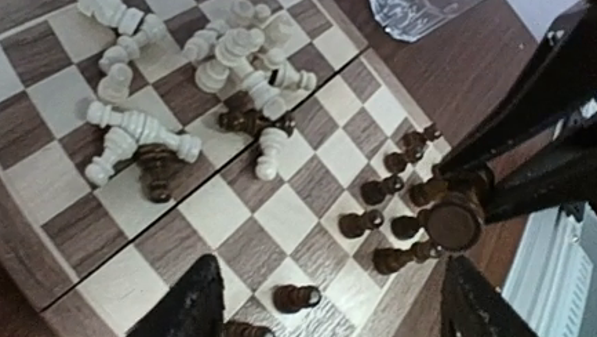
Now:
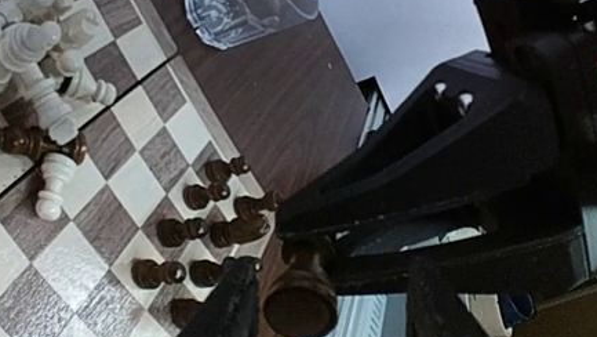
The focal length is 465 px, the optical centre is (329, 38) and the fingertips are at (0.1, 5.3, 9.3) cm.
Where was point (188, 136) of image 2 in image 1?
[385, 113]
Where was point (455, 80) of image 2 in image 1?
[560, 24]
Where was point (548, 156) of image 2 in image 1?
out of view
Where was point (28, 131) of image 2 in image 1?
[246, 114]
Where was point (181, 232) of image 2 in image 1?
[381, 190]
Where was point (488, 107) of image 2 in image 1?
[567, 33]
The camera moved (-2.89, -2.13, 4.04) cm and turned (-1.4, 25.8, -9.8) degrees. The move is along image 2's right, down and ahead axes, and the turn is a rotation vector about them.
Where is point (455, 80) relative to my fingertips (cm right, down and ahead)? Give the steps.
Match in image 1: (560, 24)
Lens distortion: too large to triangulate
Depth by eye ≈ 13.3 cm
Right of the camera = (x - centre x) * depth / focal length = (455 - 329) * 13.3 / 465 = 3.6 cm
Down from the camera = (y - centre y) * depth / focal length = (80 - 38) * 13.3 / 465 = 1.2 cm
Offset = (right, down, depth) - fingertips = (3.6, 1.2, 13.3) - (0.1, 5.3, 9.3) = (3.5, -4.1, 4.0) cm
Would closing now pinch that exact spot? no
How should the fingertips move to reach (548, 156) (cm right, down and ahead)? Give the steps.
Match in image 1: out of view, so can't triangulate
Depth by eye ≈ 10.1 cm
Right of the camera ≈ 5.2 cm
Down from the camera ≈ 2.8 cm
Offset = (right, down, depth) - fingertips = (5.2, 2.8, 10.1) - (0.1, 5.3, 9.3) = (5.1, -2.5, 0.8) cm
Would closing now pinch that exact spot? no
